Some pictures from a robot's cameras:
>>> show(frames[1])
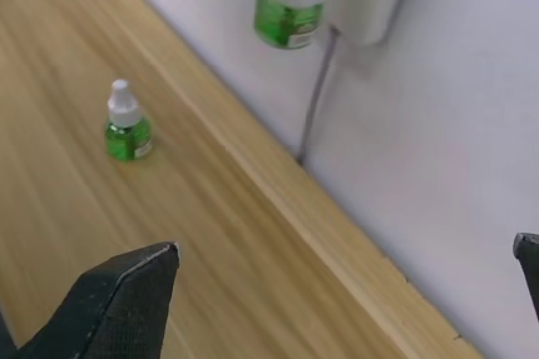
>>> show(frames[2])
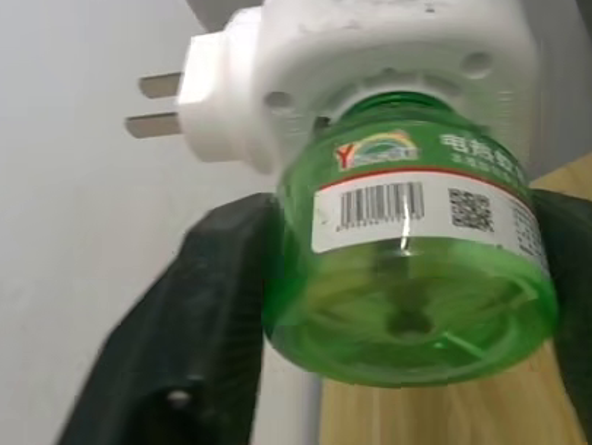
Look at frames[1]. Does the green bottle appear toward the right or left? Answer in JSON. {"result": "left"}
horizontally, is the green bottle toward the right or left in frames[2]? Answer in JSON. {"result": "right"}
